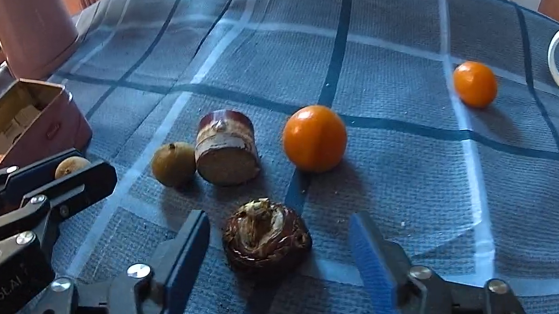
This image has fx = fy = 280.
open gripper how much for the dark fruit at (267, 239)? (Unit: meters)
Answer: approximately 0.036 meters
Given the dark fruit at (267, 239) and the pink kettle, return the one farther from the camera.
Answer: the pink kettle
